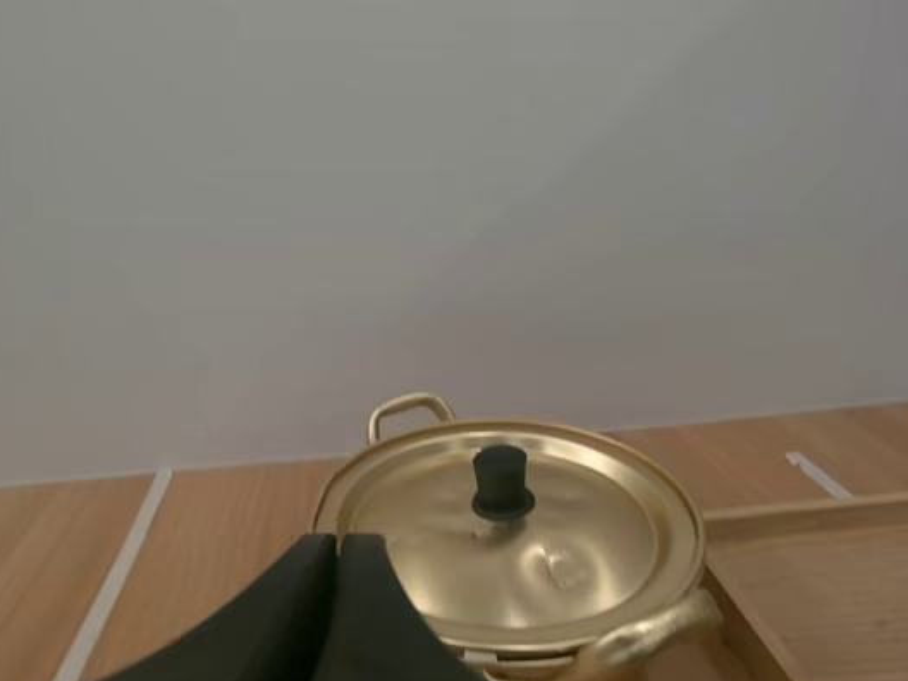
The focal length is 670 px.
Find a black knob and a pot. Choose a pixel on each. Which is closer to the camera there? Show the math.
Black knob: pixel (499, 480), depth ≈ 28.2 cm
Pot: pixel (539, 645), depth ≈ 22.1 cm
Comparison: 22.1 < 28.2
Closer to the camera: pot
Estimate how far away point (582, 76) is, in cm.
41.0
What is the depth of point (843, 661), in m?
0.290
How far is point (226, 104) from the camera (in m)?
0.402
